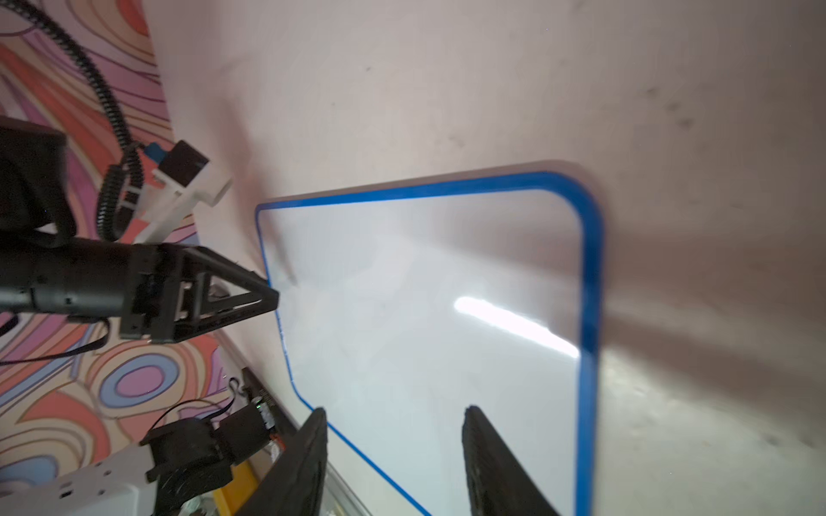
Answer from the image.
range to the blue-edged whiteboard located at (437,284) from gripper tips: 7.4 cm
